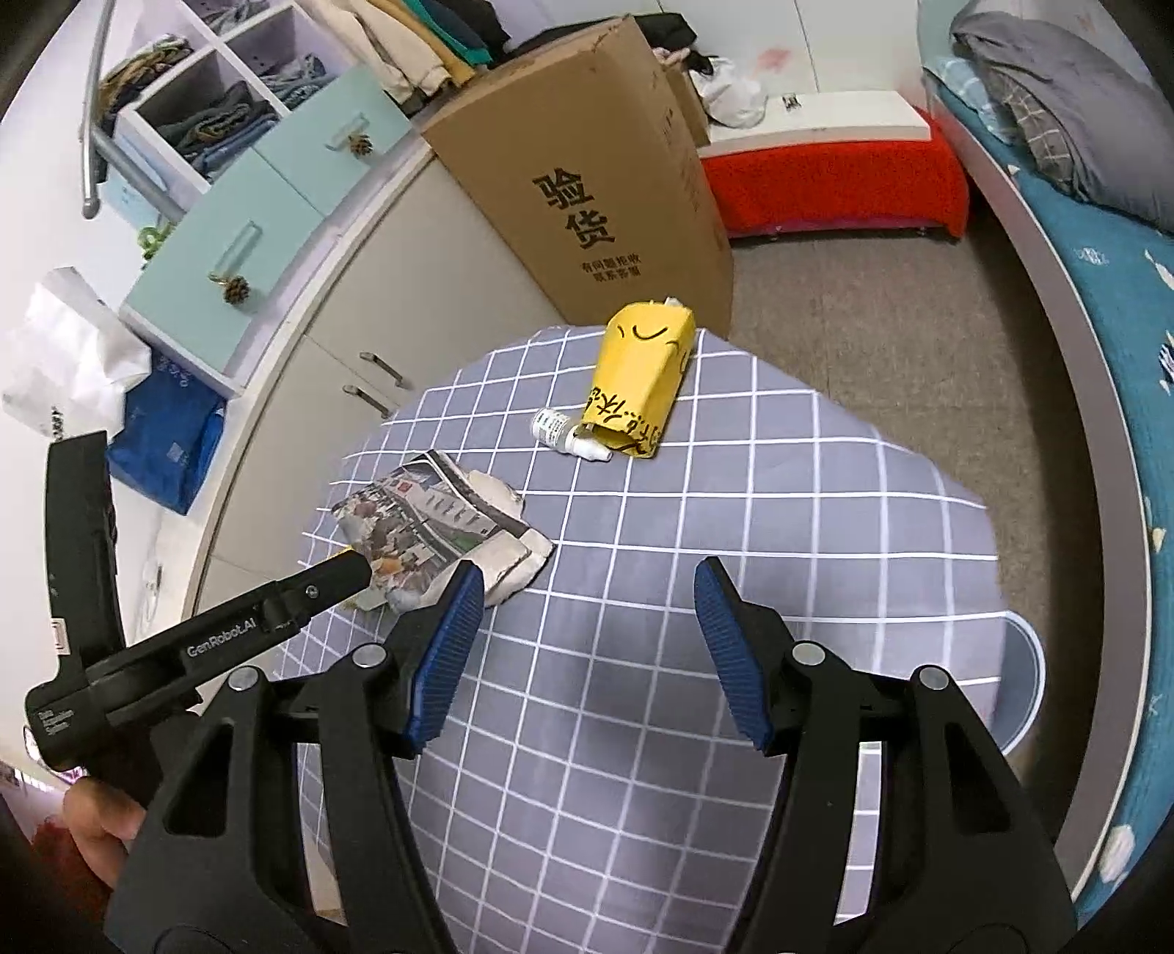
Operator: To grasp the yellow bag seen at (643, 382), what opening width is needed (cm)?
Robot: I'd estimate 5.4 cm.
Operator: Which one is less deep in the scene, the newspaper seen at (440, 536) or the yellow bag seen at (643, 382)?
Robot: Going with the yellow bag.
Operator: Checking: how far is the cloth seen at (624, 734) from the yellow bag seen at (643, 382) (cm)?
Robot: 19.6 cm
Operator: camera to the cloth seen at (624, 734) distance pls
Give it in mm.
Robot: Close to 210 mm.
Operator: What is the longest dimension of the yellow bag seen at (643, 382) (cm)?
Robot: Somewhere around 9.9 cm.
